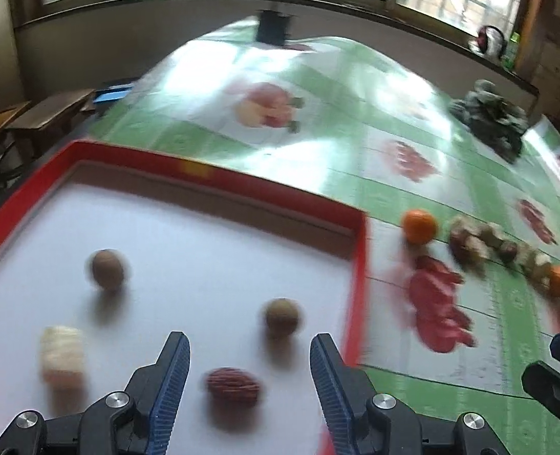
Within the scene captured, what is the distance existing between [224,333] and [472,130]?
1.885 feet

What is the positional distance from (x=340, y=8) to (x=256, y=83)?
3.376 feet

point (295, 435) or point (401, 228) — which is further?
point (401, 228)

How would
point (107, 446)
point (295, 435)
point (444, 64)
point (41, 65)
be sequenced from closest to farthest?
point (107, 446) → point (295, 435) → point (444, 64) → point (41, 65)

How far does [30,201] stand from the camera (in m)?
0.199

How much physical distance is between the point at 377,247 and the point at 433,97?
19.04 inches

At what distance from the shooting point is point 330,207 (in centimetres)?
23.1

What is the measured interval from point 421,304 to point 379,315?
1.56 inches

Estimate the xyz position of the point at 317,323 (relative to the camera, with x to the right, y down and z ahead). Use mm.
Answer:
(24, 58, 185)

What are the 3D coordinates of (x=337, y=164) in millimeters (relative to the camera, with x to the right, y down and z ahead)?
(60, -67, 323)

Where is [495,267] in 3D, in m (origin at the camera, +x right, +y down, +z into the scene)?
(0.213, 0.031, 0.256)

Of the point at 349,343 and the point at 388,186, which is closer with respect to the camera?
the point at 349,343

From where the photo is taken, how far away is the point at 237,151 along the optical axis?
310 mm

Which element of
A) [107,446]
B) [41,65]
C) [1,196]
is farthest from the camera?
[41,65]

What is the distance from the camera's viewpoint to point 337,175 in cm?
30.9

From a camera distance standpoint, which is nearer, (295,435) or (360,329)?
(295,435)

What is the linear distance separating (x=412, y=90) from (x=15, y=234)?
2.089 feet

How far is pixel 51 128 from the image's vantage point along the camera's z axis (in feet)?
3.072

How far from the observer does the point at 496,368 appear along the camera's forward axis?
0.592ft

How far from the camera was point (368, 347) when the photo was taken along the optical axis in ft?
0.598

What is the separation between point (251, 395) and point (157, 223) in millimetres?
140

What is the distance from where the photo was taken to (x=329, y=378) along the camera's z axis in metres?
0.085

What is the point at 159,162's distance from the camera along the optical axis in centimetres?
23.9
